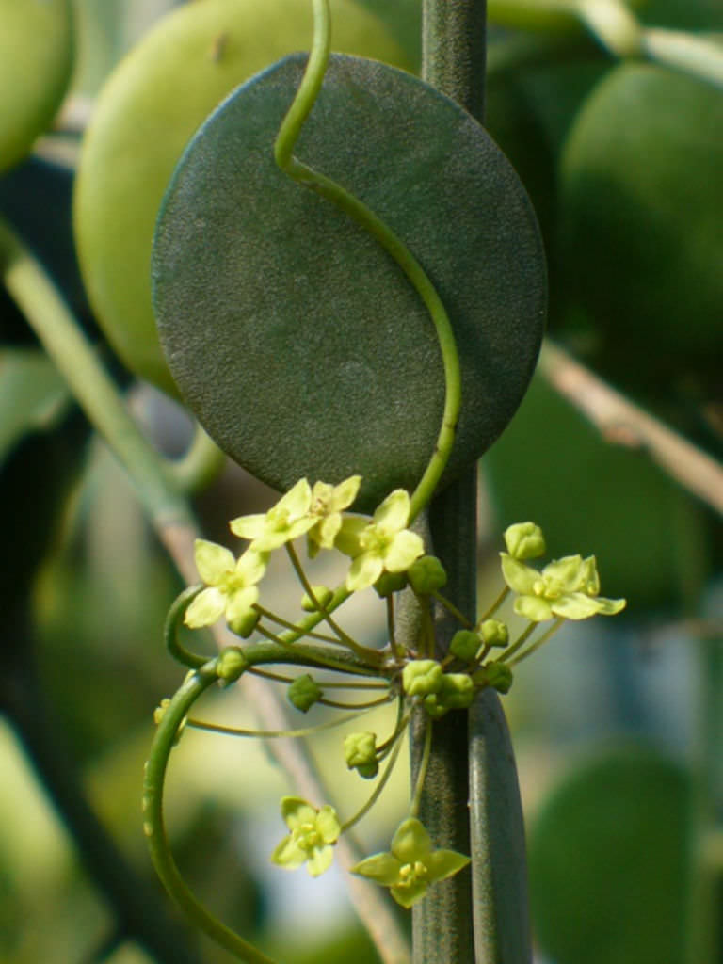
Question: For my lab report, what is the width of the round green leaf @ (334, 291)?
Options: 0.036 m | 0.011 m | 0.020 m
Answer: 0.036 m

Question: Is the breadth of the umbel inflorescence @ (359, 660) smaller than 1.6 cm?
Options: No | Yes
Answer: No

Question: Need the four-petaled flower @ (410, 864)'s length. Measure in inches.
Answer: 0.4 in

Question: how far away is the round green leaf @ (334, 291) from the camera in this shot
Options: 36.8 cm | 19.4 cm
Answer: 19.4 cm

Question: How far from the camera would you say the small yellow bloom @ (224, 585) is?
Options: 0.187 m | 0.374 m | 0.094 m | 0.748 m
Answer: 0.187 m

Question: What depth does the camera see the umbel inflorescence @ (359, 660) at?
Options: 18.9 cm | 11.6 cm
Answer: 18.9 cm

